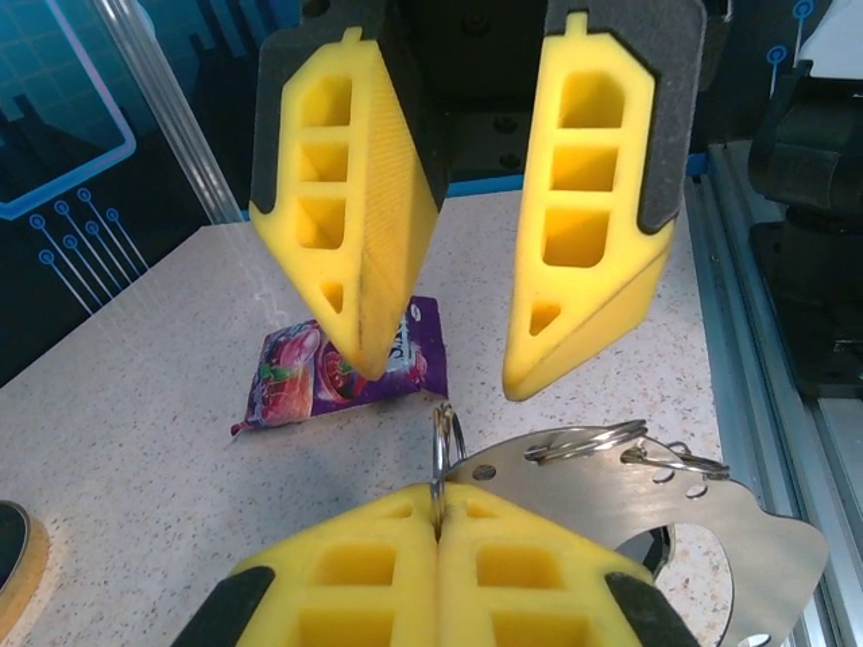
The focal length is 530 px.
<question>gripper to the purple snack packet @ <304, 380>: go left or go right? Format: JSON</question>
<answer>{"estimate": "left"}</answer>
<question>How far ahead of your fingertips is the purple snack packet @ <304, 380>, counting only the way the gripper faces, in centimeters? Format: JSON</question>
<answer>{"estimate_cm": 26.3}</answer>
